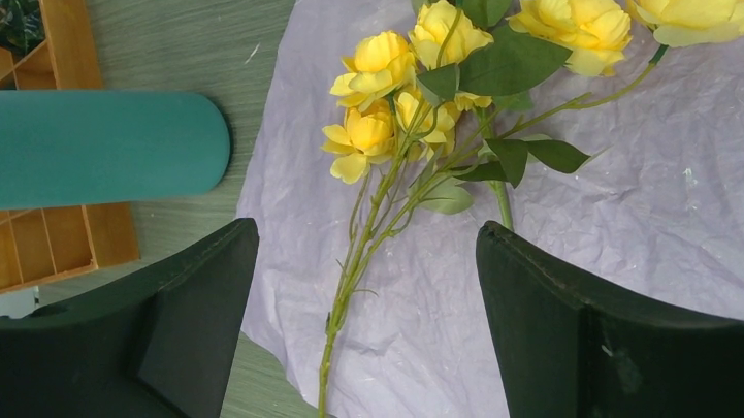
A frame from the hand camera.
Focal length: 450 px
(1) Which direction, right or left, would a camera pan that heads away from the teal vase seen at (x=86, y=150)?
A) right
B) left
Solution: A
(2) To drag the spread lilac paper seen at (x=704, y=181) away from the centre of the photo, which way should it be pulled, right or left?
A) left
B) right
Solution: B
